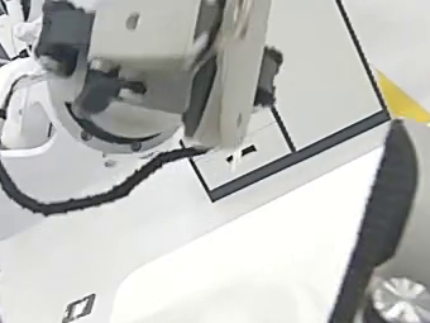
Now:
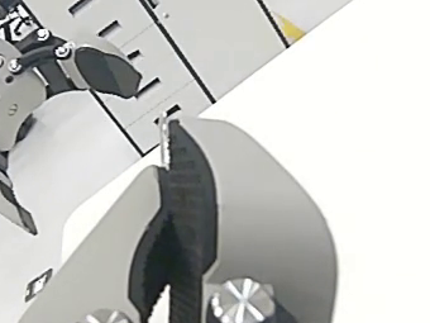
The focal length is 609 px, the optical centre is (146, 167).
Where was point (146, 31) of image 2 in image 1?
hidden
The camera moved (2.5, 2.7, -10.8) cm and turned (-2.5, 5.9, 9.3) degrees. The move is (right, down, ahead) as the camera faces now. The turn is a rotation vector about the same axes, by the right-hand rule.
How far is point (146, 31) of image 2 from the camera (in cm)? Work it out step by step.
Match in image 1: hidden, so can't triangulate
Estimated depth ≈ 253.7 cm
